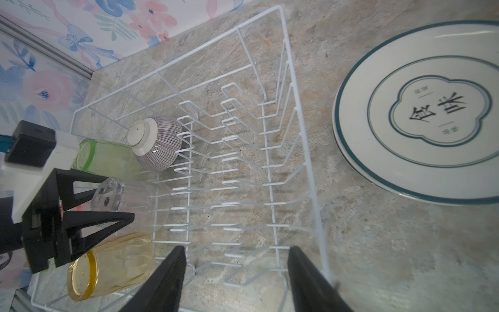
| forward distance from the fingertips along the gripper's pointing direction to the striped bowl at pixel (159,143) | 22.8 centimetres. |
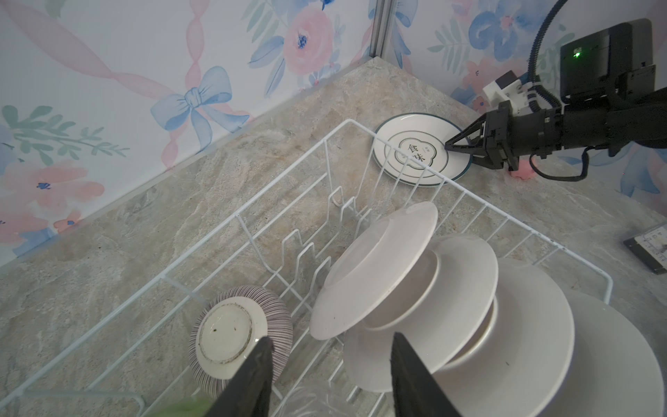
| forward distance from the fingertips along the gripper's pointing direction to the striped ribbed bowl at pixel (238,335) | 8.9 centimetres. |
